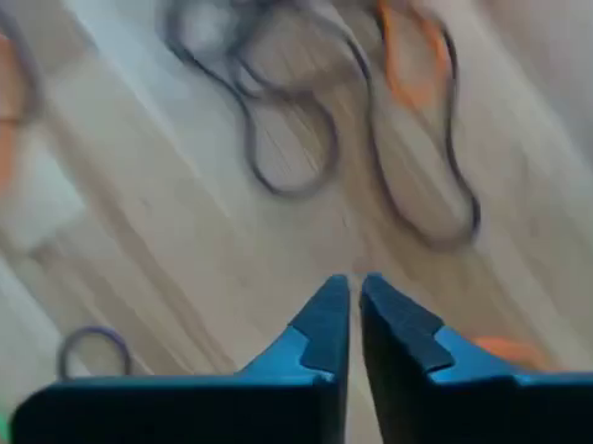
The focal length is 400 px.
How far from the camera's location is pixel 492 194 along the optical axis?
0.162 metres

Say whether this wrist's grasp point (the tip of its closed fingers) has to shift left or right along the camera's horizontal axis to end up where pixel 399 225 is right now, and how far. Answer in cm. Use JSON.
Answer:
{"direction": "right", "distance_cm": 2.6}

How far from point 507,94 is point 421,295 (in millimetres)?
90

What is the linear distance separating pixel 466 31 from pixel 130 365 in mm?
199

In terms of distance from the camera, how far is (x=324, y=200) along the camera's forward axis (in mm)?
167

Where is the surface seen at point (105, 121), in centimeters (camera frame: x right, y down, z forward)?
(-7.9, -4.2, 17.2)

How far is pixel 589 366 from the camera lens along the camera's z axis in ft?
0.529

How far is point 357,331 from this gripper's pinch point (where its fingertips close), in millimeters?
14

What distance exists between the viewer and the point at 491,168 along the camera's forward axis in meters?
0.162

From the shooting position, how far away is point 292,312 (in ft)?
0.556

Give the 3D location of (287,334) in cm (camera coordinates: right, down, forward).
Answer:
(-0.1, 2.0, 7.0)

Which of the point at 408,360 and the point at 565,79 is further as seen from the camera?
the point at 565,79

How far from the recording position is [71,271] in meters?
0.176

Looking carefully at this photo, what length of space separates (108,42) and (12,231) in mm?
89

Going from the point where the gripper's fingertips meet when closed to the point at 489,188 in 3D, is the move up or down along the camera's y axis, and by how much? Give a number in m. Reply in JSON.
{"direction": "up", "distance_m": 0.033}

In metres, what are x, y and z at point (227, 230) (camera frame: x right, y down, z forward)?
(-0.028, 0.003, 0.170)

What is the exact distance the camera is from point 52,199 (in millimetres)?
175

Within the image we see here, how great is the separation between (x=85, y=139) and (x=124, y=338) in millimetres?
85

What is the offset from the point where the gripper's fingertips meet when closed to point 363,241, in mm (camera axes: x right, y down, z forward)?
(11, -11, 58)

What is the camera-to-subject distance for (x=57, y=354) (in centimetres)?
17.7

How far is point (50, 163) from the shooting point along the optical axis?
0.573 feet

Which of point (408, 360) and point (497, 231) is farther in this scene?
point (497, 231)

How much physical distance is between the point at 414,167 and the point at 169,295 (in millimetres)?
116

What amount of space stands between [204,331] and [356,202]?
0.275 ft
